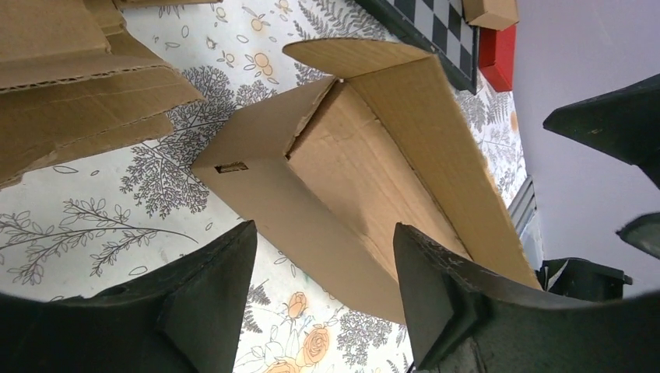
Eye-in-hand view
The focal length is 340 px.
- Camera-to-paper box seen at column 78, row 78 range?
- 0.084 m.
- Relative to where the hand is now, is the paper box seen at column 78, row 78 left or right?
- Left.
